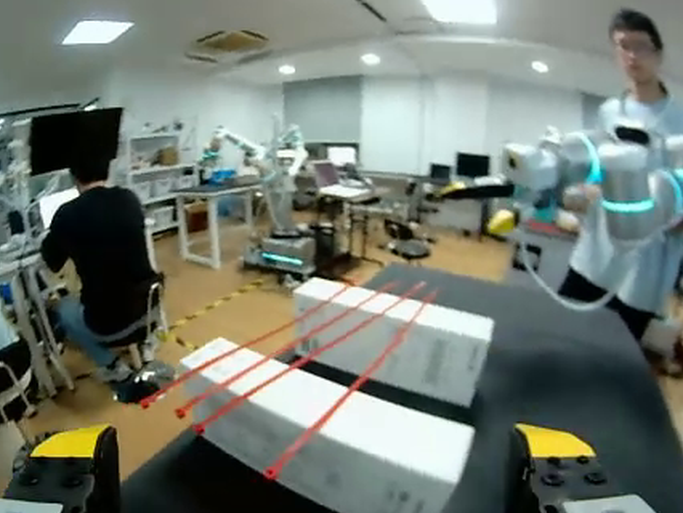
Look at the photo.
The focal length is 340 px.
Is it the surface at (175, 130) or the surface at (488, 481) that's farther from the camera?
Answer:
the surface at (175, 130)
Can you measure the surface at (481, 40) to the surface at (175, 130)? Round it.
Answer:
Close to 4.1 meters.
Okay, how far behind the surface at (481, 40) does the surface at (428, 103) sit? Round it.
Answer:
My estimate is 2.0 meters.
